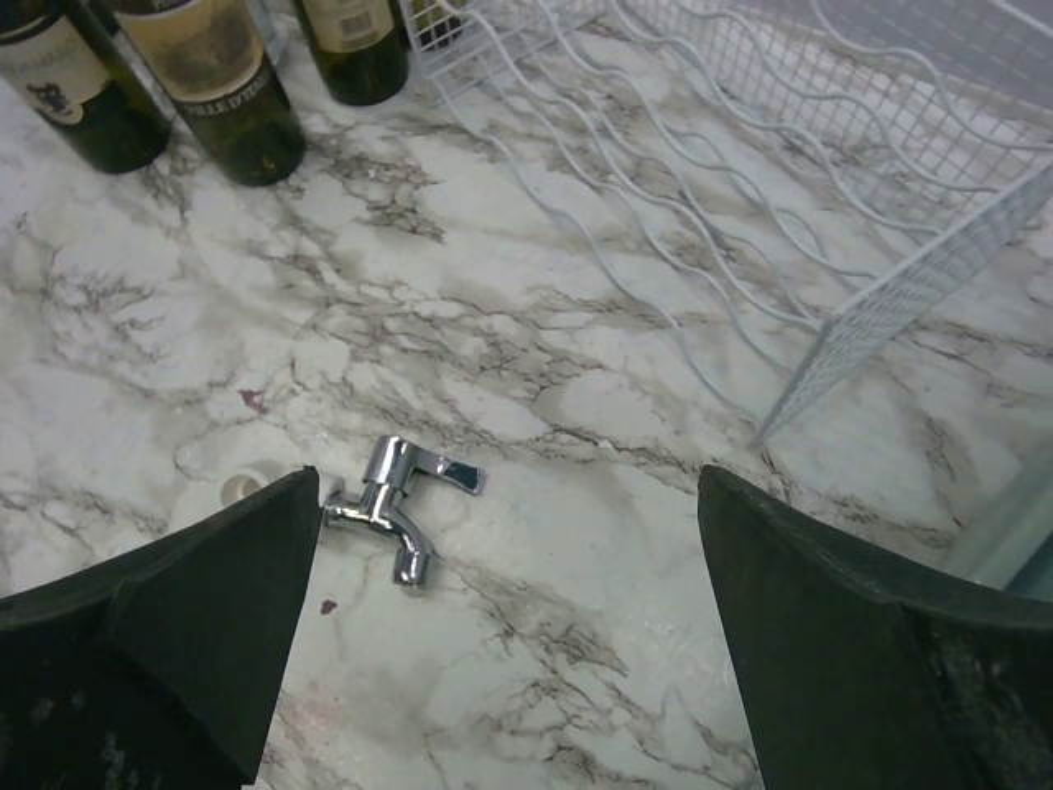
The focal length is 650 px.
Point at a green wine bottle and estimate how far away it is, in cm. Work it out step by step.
Location: (60, 61)
Opposite edges: (39, 112), (114, 48)
Size in pixels = √((114 − 39)² + (112 − 48)²) = 99 px
Physical size ≈ 6.9 cm
Depth = focal length × physical size ÷ size in pixels = 650 × 6.9 ÷ 99 = 45.3 cm
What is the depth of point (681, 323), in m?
0.426
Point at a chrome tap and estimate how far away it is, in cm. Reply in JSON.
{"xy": [397, 456], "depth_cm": 37.3}
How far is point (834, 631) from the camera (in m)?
0.080
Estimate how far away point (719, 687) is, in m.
0.337
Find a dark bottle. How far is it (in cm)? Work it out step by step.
Location: (352, 37)
Opposite edges: (315, 59), (397, 30)
Size in pixels = √((397 − 315)² + (59 − 30)²) = 87 px
Physical size ≈ 6.7 cm
Depth = focal length × physical size ÷ size in pixels = 650 × 6.7 ÷ 87 = 50.1 cm
